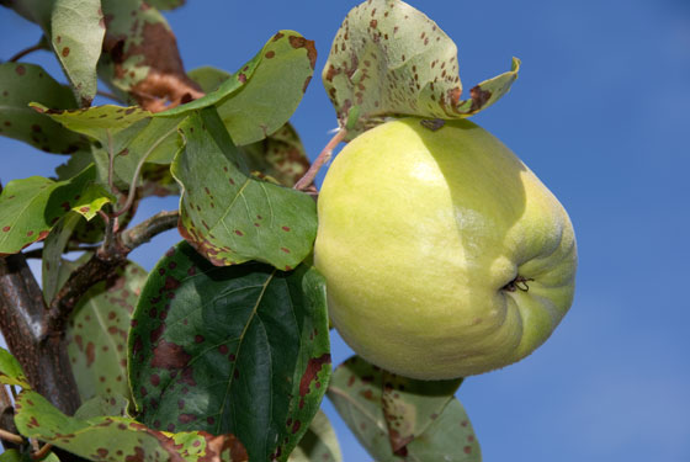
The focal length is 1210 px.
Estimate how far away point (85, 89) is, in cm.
42.4
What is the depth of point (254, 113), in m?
0.424
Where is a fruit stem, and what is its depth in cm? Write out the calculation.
Pixel: (320, 160)
Endpoints: (297, 190), (345, 128)
Size in pixels = √((345 − 297)² + (190 − 128)²) = 78 px
True size ≈ 2.6 cm
Depth = focal length × true size ÷ size in pixels = 1210 × 2.6 ÷ 78 = 40.3 cm
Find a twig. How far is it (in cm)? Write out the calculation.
Pixel: (104, 266)
Endpoints: (44, 332), (176, 211)
Size in pixels = √((176 − 44)² + (332 − 211)²) = 179 px
True size ≈ 6.4 cm
Depth = focal length × true size ÷ size in pixels = 1210 × 6.4 ÷ 179 = 43.3 cm
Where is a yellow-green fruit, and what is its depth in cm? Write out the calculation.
Pixel: (442, 251)
Endpoints: (341, 153), (539, 345)
Size in pixels = √((539 − 341)² + (345 − 153)²) = 276 px
True size ≈ 8.5 cm
Depth = focal length × true size ÷ size in pixels = 1210 × 8.5 ÷ 276 = 37.3 cm
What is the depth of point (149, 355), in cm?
39.3
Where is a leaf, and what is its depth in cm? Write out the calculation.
Pixel: (237, 202)
Endpoints: (180, 126), (296, 265)
Size in pixels = √((296 − 180)² + (265 − 126)²) = 181 px
True size ≈ 5.6 cm
Depth = focal length × true size ÷ size in pixels = 1210 × 5.6 ÷ 181 = 37.4 cm
